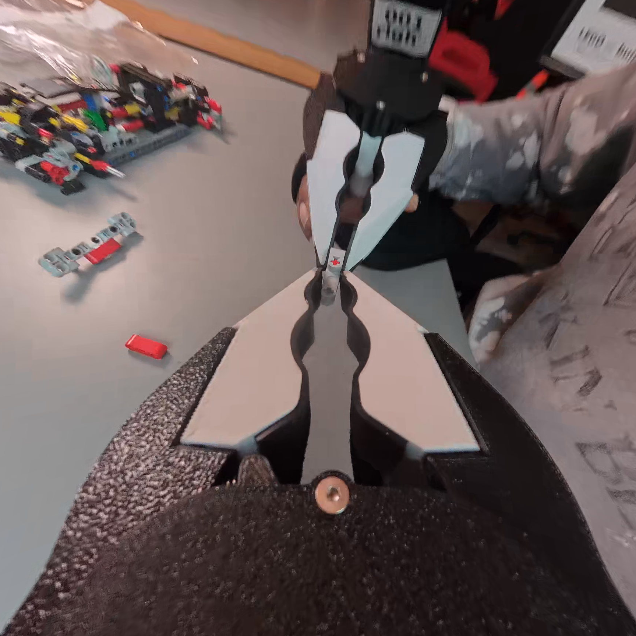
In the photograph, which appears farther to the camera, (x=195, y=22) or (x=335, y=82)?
(x=195, y=22)

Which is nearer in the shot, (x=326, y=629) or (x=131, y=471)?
(x=326, y=629)

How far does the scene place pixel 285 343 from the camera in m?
0.092

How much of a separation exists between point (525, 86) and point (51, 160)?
103.2 centimetres

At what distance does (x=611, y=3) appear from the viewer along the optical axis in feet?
1.390

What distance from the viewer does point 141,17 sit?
46.2cm

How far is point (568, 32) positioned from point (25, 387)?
0.859 metres

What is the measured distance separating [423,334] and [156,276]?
8.37 inches

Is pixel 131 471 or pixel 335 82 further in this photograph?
pixel 335 82

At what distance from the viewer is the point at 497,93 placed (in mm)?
798

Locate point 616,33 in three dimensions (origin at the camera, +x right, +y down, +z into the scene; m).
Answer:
(0.484, -0.461, 0.434)

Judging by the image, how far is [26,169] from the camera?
0.236 metres

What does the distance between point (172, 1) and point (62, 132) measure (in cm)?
45.9

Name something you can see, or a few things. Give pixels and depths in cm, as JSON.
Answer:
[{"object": "small light-grey connector", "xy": [334, 263], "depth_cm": 15.4}, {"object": "big multicoloured model", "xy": [93, 123], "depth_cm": 27.7}]

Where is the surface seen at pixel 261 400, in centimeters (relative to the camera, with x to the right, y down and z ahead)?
(-1.4, 2.0, 7.5)

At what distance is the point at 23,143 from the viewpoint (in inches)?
9.17

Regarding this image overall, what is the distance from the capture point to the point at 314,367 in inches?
8.67

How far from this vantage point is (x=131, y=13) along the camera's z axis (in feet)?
1.512
